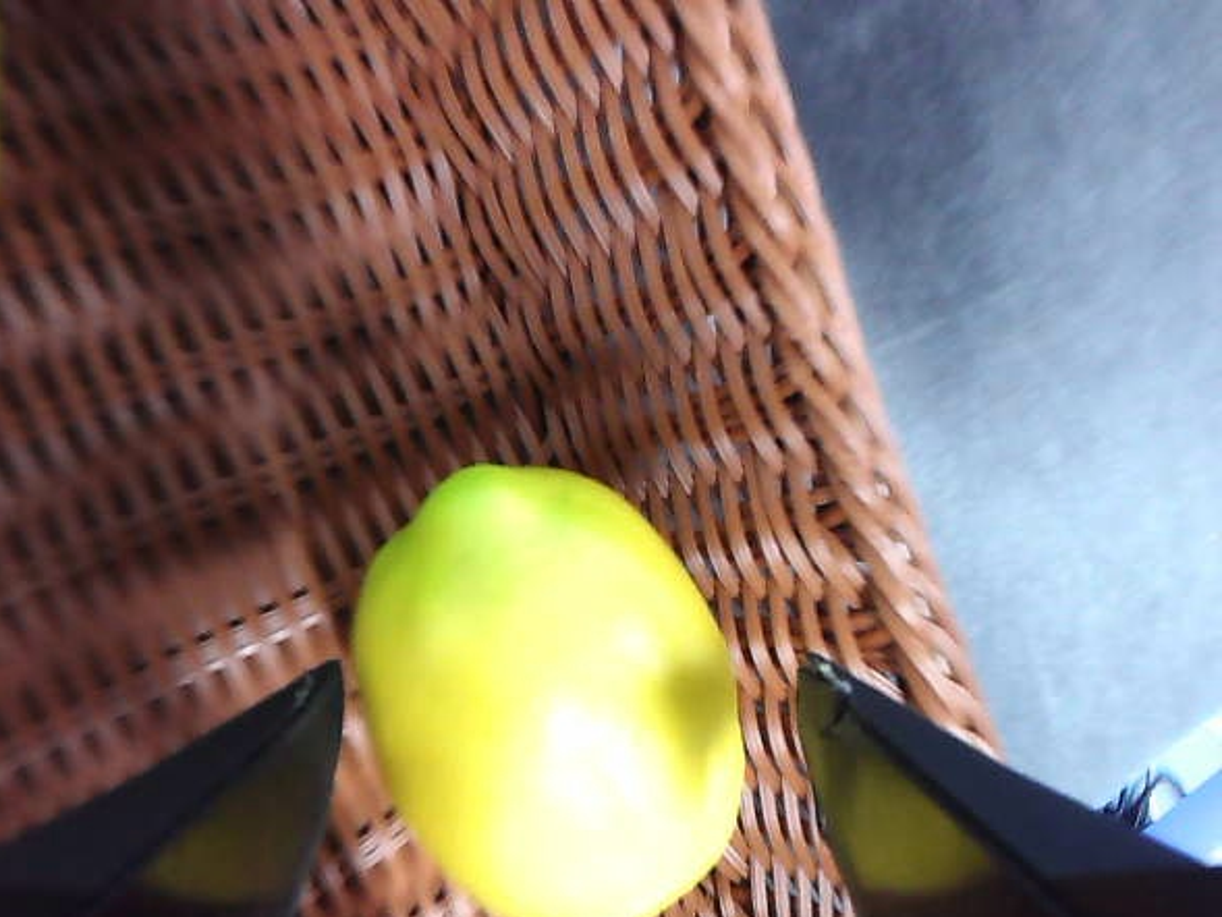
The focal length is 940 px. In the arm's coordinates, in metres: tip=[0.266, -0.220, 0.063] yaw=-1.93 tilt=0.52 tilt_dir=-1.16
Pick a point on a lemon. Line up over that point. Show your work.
Lemon: pixel (546, 698)
Where the gripper would land: (573, 689)
Error right in the picture: about -0.007 m
Error up in the picture: about 0.001 m
Picture right, in the arm's axes = (cos(yaw), sin(yaw)) = (cos(-1.93), sin(-1.93)) = (-0.352, -0.936)
Picture up, in the arm's axes = (-sin(yaw), cos(yaw)) = (0.936, -0.352)
Move = error right * picture right + error up * picture up = -0.007 * (-0.352, -0.936) + 0.001 * (0.936, -0.352) = (0.003, 0.006) m
Goal = tip + move = (0.266, -0.220) + (0.003, 0.006) = (0.269, -0.214) m
Distance to move = sqrt(0.003^2 + 0.006^2) = 0.007 m
Already lined up (within 0.02 m)? 0.007 < 0.02, so yes
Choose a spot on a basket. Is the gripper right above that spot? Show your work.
Basket: pixel (310, 312)
Where the gripper would land: (573, 689)
Error right in the picture: about -0.030 m
Error up in the picture: about 0.059 m
Picture right, in the arm's axes = (cos(yaw), sin(yaw)) = (cos(-1.93), sin(-1.93)) = (-0.352, -0.936)
Picture up, in the arm's axes = (-sin(yaw), cos(yaw)) = (0.936, -0.352)
Move = error right * picture right + error up * picture up = -0.030 * (-0.352, -0.936) + 0.059 * (0.936, -0.352) = (0.066, 0.007) m
Goal = tip + move = (0.266, -0.220) + (0.066, 0.007) = (0.332, -0.213) m
Distance to move = sqrt(0.066^2 + 0.007^2) = 0.066 m
Lined up (within 0.02 m)? 0.066 >= 0.02, so no
